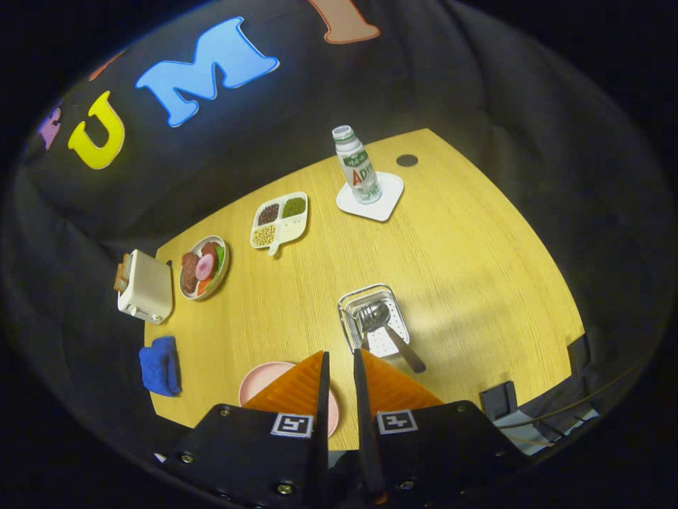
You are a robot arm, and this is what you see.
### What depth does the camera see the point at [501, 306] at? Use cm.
About 29.2 cm

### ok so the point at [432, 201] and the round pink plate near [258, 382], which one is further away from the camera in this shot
The point at [432, 201]

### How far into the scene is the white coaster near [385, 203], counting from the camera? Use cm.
About 48.2 cm

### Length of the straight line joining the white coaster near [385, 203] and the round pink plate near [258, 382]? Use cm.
About 47.9 cm

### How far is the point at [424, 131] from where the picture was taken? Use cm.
About 62.5 cm

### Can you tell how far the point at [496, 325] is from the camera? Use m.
About 0.280 m

